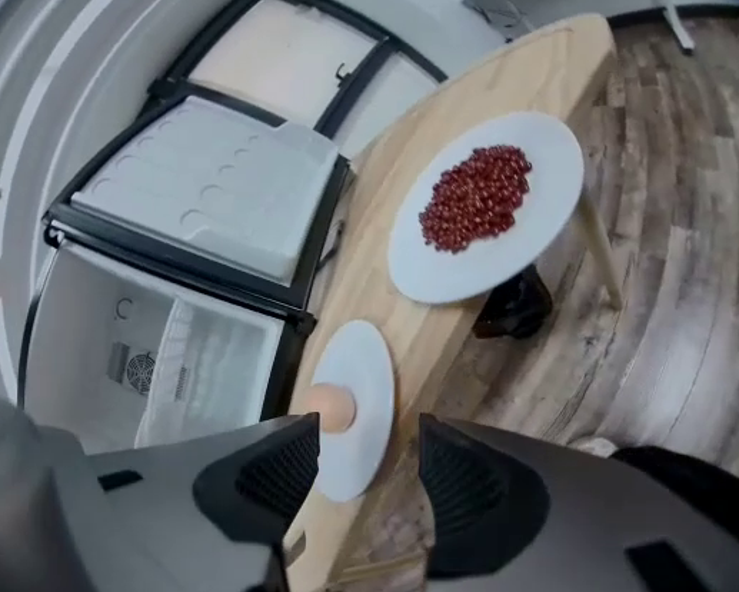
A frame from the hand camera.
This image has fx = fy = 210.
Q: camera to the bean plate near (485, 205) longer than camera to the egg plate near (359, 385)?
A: no
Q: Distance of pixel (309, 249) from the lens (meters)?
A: ~0.348 meters
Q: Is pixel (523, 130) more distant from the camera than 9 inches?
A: no
